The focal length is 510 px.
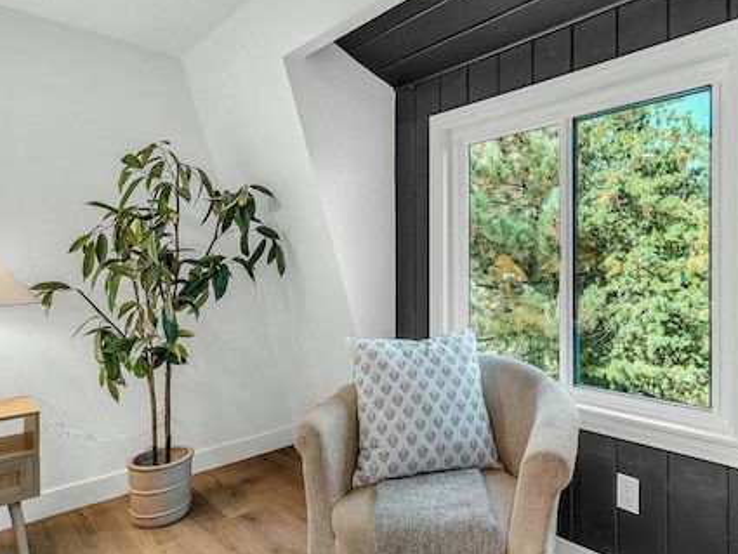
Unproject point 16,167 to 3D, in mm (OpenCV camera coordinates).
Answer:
(-1537, -483, 2324)

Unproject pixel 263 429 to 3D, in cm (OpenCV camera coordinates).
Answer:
(-63, 92, 314)

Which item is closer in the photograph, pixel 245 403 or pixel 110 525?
pixel 110 525

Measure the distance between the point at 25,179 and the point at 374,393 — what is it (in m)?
1.86

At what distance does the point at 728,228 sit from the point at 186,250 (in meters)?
2.35

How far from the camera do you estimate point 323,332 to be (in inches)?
105

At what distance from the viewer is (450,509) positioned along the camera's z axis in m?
1.41

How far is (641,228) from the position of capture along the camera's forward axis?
1.71 m

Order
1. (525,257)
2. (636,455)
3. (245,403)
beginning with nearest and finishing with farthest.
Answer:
(636,455), (525,257), (245,403)

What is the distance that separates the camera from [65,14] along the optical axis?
230 centimetres

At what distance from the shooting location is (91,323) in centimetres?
254

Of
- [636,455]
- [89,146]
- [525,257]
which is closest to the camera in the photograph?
[636,455]

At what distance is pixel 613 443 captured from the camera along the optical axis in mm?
1723

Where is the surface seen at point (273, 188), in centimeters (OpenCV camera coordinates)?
(-47, -44, 254)

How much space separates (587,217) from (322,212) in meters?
1.13

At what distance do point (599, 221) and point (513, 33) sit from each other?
79cm

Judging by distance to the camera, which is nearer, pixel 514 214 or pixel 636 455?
pixel 636 455

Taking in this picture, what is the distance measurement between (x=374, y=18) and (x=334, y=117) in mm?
499

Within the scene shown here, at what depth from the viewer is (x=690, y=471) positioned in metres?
1.53

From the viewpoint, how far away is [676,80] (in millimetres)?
1555

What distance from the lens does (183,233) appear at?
2769mm

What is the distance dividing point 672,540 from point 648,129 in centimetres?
136

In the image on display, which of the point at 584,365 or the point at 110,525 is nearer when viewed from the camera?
the point at 584,365
